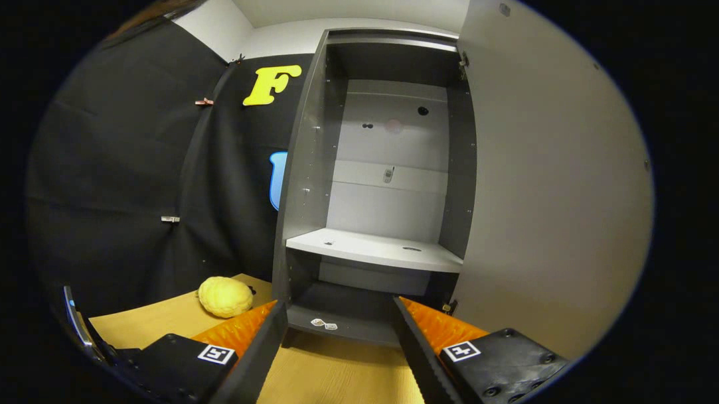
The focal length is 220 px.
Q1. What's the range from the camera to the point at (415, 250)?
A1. I'd say 46.1 cm.

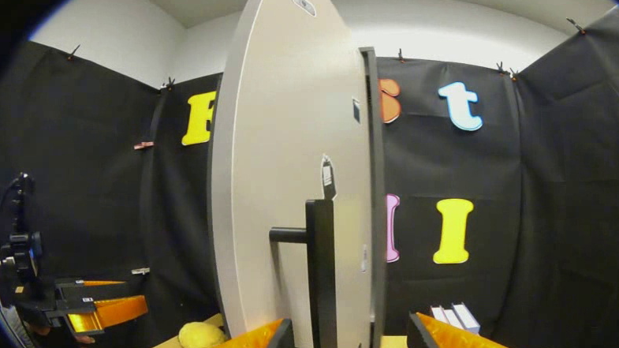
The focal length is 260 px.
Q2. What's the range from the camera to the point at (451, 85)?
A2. I'd say 94.2 cm.

